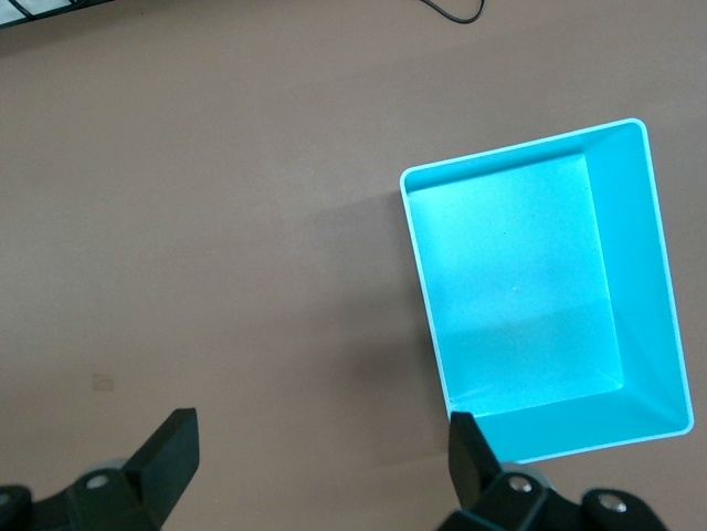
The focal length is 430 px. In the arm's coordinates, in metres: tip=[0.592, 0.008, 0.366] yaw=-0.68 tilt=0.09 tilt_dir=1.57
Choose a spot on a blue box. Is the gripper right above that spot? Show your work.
Blue box: at (538, 243)
Where the gripper would land: (361, 301)
Gap right in the image ~ 0.214 m
Gap up in the image ~ 0.069 m
Image right, in the arm's axes = (cos(yaw), sin(yaw)) = (cos(-0.68), sin(-0.68)) = (0.778, -0.629)
Image up, in the arm's axes = (-sin(yaw), cos(yaw)) = (0.629, 0.778)
Move = gap right * image right + gap up * image up = 0.214 * (0.778, -0.629) + 0.069 * (0.629, 0.778) = (0.210, -0.081) m
New position = tip + move = (0.592, 0.008) + (0.210, -0.081) = (0.802, -0.073) m
Distance to move = sqrt(0.210**2 + (-0.081)**2) = 0.225 m
Lined up (within 0.02 m)? 0.225 >= 0.02, so no
